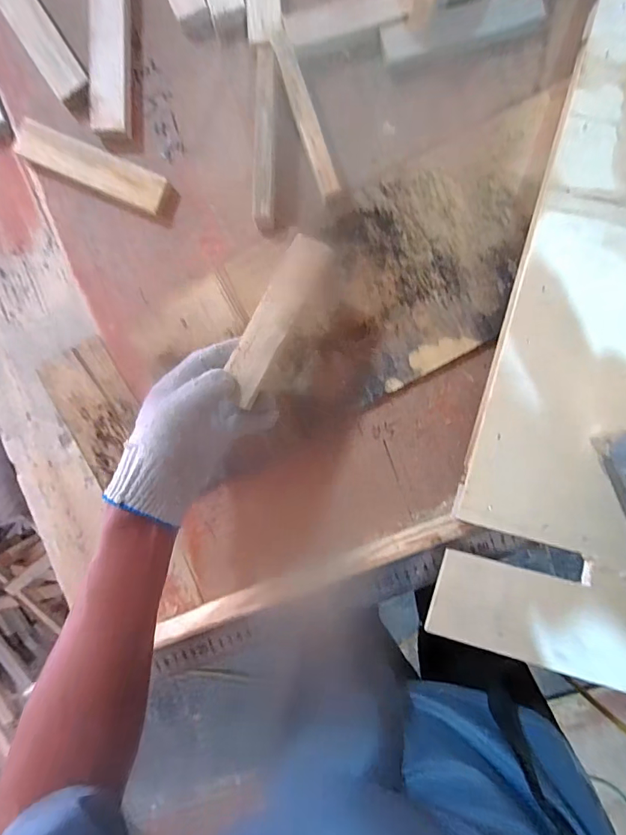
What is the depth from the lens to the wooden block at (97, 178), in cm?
43.4
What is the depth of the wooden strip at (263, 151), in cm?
42.8
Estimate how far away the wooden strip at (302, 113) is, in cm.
41.8
